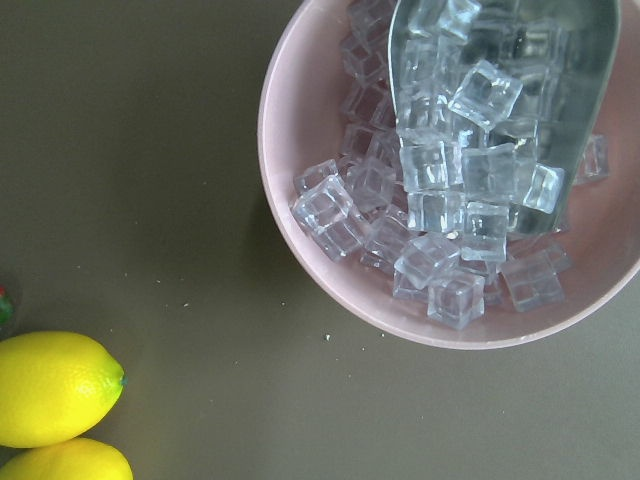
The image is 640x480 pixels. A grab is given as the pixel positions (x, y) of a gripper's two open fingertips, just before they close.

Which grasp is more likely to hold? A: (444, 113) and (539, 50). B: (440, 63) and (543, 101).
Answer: B

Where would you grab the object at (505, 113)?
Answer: [[447, 70], [530, 108]]

